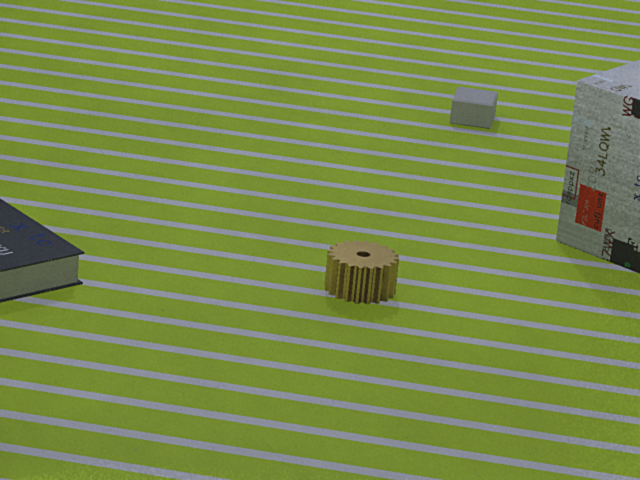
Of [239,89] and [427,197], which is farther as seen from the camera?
[239,89]

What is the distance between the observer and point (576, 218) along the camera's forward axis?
4.050ft

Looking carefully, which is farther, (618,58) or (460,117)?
(618,58)

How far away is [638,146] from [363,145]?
0.209 meters

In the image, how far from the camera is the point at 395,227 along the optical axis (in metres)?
1.247

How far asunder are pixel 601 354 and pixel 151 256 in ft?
0.751

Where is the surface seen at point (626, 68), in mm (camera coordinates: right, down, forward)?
(159, -89, 1236)

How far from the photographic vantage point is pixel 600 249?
48.38 inches

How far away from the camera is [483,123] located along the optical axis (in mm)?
1399

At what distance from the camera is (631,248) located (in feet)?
3.988

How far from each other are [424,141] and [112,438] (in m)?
0.421

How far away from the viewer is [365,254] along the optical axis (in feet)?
3.820

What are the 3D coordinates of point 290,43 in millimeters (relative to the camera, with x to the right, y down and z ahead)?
(-19, -125, 1518)

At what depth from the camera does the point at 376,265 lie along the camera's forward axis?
3.770 feet

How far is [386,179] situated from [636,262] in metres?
0.163

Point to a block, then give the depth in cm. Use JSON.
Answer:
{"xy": [473, 107], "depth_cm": 139.6}

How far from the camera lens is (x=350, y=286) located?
45.29 inches
